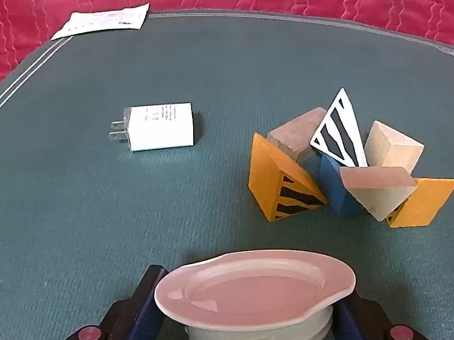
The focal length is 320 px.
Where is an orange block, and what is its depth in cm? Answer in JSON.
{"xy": [282, 188], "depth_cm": 15.9}
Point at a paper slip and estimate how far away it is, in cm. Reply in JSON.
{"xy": [129, 17], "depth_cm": 43.3}
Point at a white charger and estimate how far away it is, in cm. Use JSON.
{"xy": [146, 128], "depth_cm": 19.8}
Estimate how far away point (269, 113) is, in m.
0.26
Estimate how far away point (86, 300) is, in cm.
13.3
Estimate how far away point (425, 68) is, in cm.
38.6
